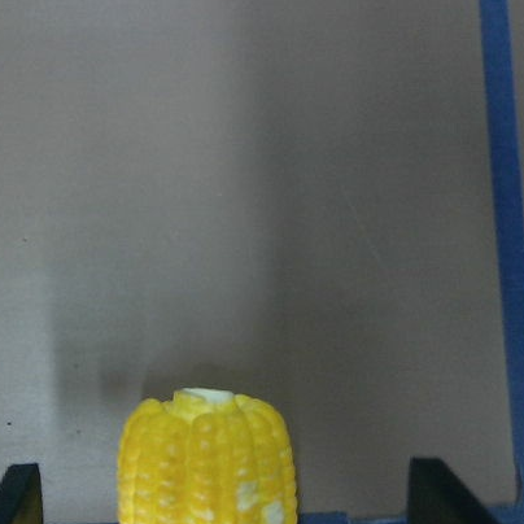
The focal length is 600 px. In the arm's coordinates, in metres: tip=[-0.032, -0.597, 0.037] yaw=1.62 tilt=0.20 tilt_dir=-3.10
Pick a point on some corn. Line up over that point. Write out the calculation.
Corn: at (205, 462)
Where the gripper would land: (220, 476)
Offset right in the picture ≈ -0.004 m
Offset up in the picture ≈ 0.005 m
Picture right, in the arm's axes = (cos(yaw), sin(yaw)) = (cos(1.62), sin(1.62)) = (-0.049, 0.999)
Picture up, in the arm's axes = (-sin(yaw), cos(yaw)) = (-0.999, -0.049)
Move = offset right * picture right + offset up * picture up = -0.004 * (-0.049, 0.999) + 0.005 * (-0.999, -0.049) = (-0.005, -0.004) m
New position = tip + move = (-0.032, -0.597) + (-0.005, -0.004) = (-0.037, -0.601) m
Length of the move = sqrt((-0.005)^2 + (-0.004)^2) = 0.006 m
Lined up before moving (within 0.02 m)? 0.006 < 0.02, so yes
